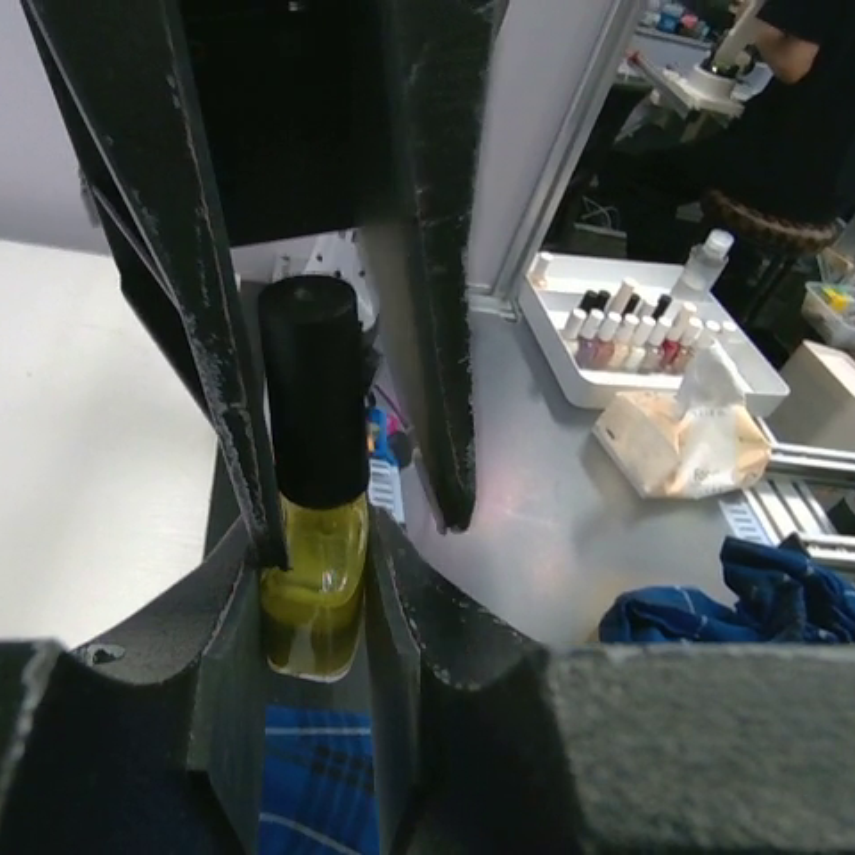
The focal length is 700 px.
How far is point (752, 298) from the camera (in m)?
1.913
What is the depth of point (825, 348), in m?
2.119
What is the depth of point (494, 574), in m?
0.582
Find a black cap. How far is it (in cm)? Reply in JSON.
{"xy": [309, 312], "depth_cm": 9.5}
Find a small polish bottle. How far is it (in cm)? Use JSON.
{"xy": [585, 351], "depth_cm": 79.5}
